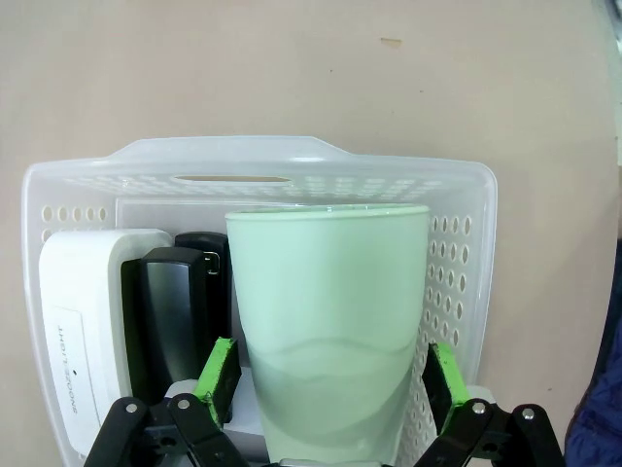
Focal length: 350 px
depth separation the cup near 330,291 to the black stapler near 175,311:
45 millimeters
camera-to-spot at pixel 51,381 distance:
139 millimeters
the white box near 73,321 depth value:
133 millimeters
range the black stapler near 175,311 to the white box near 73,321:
50 millimeters
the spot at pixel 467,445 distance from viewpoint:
75 millimeters
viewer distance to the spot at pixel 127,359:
137 millimeters
